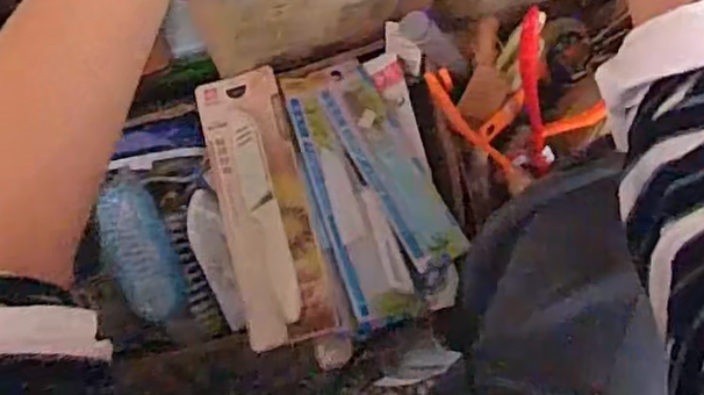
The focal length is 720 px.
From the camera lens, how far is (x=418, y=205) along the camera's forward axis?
2.282 ft

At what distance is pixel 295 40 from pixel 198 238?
20.9cm

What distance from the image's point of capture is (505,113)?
75.3cm

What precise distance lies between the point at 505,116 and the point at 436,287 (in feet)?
0.668

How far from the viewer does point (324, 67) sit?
29.03 inches

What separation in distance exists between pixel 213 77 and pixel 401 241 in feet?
0.802

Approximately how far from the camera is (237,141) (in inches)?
26.67

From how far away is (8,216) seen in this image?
290 mm

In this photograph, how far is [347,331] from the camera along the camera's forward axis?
0.632 m

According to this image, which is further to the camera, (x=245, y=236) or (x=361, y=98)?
(x=361, y=98)

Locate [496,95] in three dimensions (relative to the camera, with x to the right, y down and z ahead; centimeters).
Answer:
(14.8, -10.4, 74.0)

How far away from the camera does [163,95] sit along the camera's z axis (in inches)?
27.79

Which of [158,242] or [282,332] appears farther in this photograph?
[158,242]

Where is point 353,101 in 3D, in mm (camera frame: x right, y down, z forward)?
(2, -95, 718)

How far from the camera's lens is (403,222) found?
688 mm

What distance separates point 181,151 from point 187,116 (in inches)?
1.39

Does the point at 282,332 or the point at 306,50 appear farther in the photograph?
the point at 306,50

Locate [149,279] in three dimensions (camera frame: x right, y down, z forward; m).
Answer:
(-0.196, 0.079, 0.698)

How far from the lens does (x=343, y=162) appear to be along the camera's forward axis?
69.4cm

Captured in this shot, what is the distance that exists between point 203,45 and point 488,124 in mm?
299

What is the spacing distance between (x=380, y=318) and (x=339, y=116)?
0.658ft
